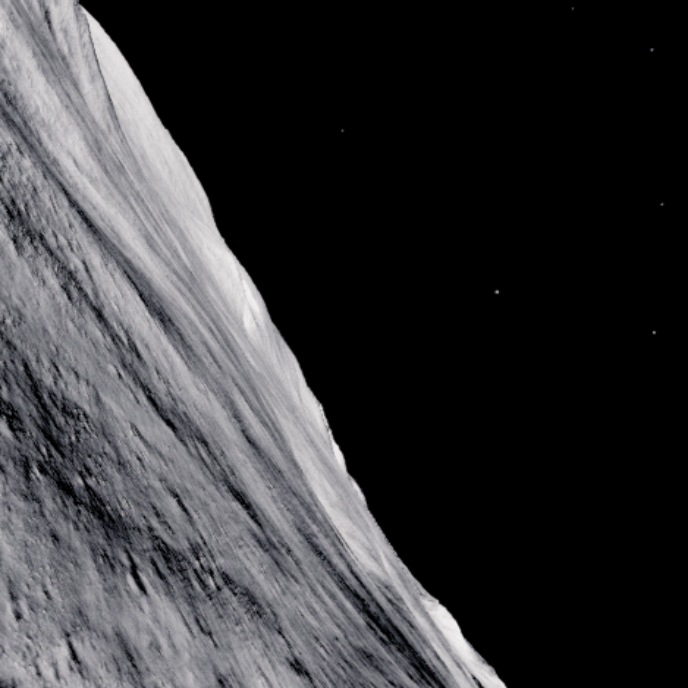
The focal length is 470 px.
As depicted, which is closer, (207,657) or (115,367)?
(207,657)

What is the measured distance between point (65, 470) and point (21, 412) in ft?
7.15

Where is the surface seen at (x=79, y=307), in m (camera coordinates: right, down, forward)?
(-14.94, -2.03, 25.69)

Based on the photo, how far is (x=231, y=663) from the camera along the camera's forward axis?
51.2 ft

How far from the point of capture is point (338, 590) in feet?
142

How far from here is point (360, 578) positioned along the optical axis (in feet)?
239

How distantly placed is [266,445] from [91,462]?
52.9m

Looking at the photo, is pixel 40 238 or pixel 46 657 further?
pixel 40 238

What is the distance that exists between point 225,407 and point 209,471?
78.1ft

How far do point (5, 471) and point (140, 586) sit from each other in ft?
17.0

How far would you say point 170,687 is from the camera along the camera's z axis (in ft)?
39.1

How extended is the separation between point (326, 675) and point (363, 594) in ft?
125

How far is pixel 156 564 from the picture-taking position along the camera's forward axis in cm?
1527

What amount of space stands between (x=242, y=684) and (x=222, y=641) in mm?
1460

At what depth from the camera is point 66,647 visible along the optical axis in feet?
31.1

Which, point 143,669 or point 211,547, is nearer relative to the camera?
point 143,669

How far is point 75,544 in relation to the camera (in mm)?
12023

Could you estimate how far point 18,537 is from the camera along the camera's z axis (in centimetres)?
1029

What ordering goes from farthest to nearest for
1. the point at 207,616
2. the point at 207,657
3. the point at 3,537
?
the point at 207,616
the point at 207,657
the point at 3,537

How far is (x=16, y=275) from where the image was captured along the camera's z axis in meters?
20.2

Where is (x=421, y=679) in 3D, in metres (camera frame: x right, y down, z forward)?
(7.69, 34.23, 47.78)

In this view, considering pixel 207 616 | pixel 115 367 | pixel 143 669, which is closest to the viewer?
pixel 143 669

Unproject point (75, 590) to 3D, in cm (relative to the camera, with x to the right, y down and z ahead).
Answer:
(-648, 592, 1088)
